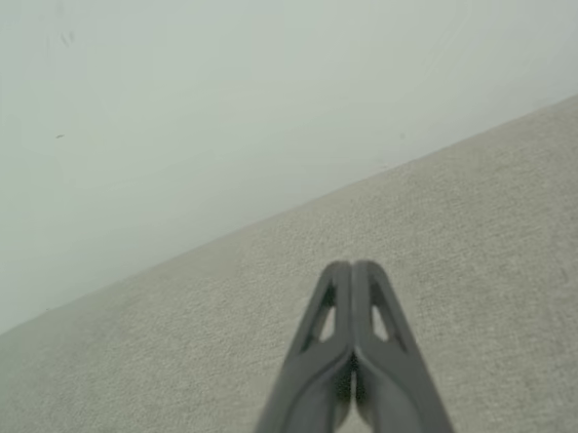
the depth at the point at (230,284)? around 16.4 inches
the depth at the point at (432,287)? around 10.8 inches
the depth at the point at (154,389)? around 13.4 inches
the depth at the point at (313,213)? around 18.2 inches
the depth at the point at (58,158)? around 29.2 inches
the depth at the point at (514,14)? around 20.7 inches
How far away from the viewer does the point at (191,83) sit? around 25.3 inches
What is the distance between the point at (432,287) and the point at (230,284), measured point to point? around 7.5 inches
